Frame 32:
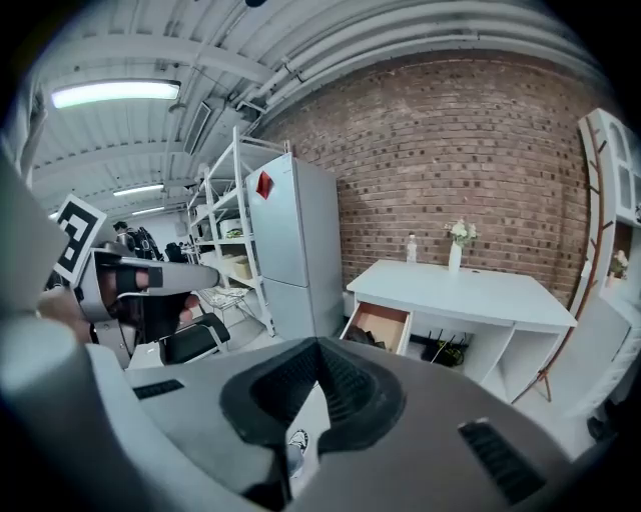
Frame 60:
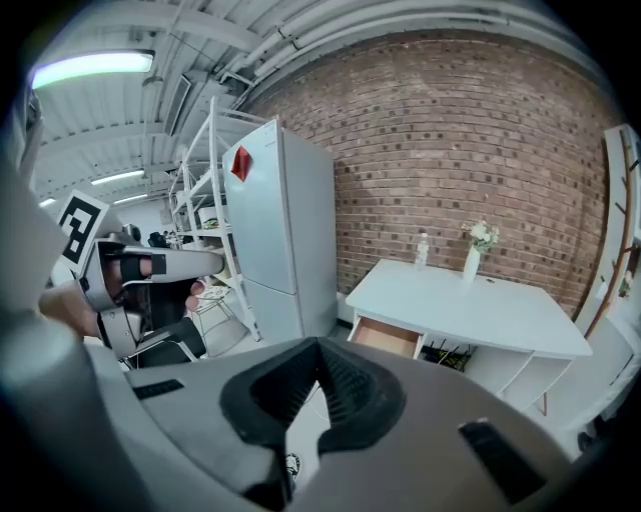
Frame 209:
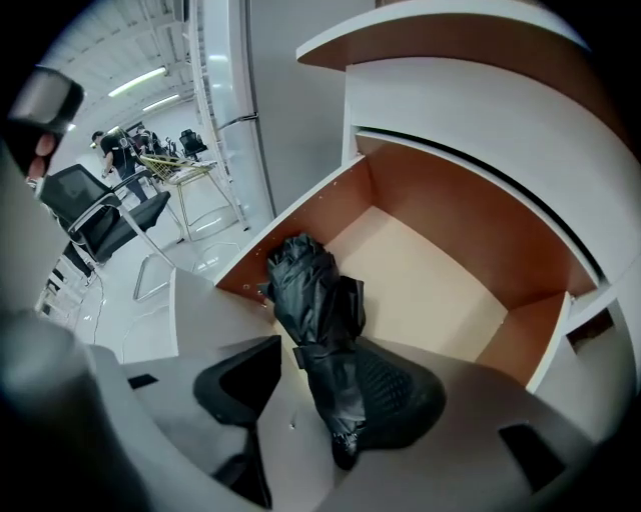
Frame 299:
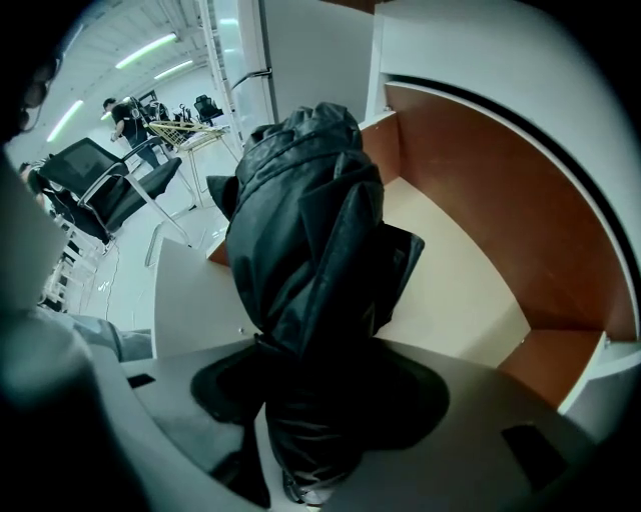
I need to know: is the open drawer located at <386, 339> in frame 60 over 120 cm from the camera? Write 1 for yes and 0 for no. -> 0
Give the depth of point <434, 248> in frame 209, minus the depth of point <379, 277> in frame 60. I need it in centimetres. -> -59.5
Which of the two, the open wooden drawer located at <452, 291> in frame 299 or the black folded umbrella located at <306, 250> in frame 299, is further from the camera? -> open wooden drawer
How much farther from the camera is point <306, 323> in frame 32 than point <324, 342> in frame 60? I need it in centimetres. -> 98.7
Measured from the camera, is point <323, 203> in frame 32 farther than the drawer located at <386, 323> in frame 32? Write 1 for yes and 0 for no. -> 1
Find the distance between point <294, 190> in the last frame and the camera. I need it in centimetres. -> 6.6
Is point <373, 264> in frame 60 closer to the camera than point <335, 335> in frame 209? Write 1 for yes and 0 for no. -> 0
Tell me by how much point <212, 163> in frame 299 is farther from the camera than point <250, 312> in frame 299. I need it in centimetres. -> 122.5
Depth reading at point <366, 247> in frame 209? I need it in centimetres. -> 22.5
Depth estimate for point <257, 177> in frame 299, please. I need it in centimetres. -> 7.2
